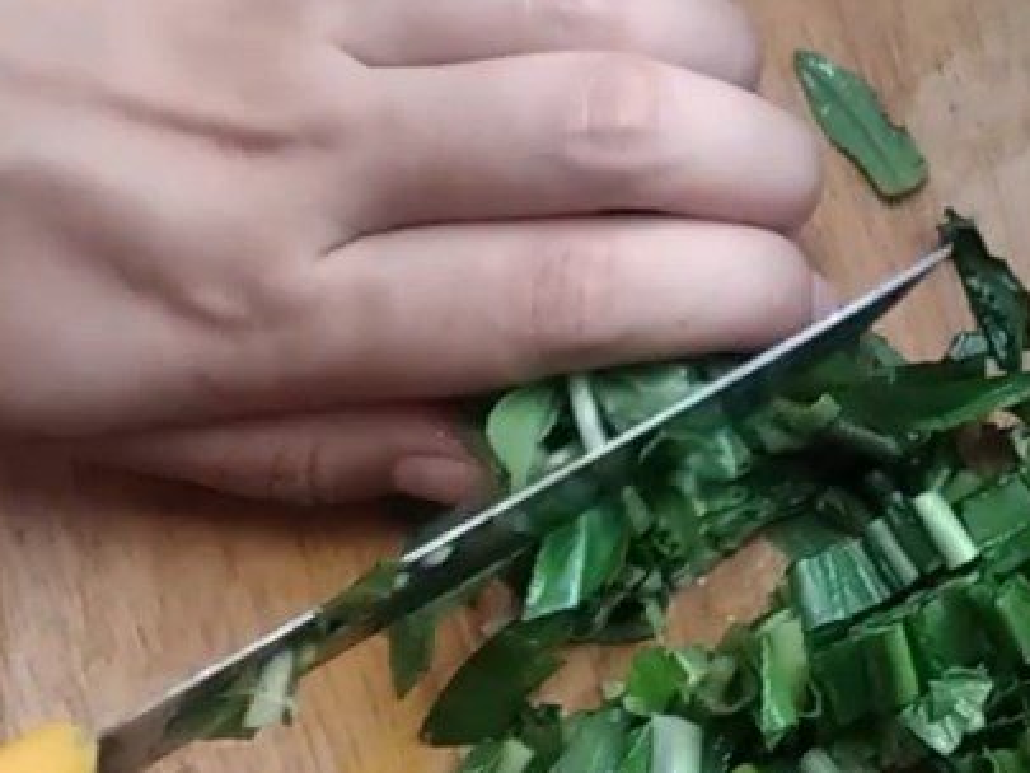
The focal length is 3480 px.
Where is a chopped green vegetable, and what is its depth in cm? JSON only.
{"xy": [860, 125], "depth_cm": 53.2}
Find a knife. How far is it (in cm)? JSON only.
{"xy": [405, 583], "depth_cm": 49.0}
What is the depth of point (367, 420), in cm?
50.3
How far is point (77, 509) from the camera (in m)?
0.513
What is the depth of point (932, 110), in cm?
53.6
